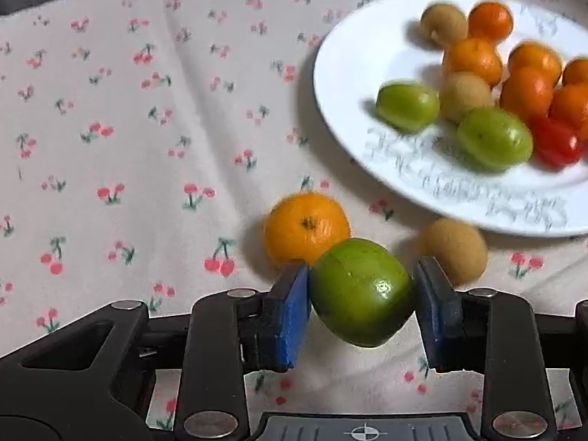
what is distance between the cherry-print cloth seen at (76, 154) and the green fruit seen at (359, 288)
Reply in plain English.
The straight-line distance between the cherry-print cloth seen at (76, 154) and the green fruit seen at (359, 288) is 18.1 centimeters.

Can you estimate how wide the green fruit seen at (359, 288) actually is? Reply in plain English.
The true width of the green fruit seen at (359, 288) is 2.6 centimeters.

